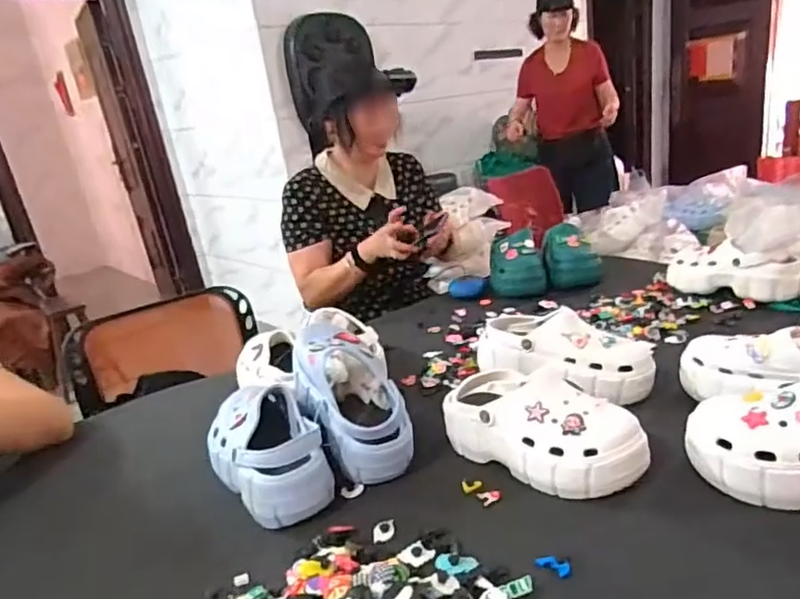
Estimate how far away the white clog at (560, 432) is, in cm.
70.1
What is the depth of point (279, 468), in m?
0.67
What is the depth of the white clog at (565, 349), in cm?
86.5
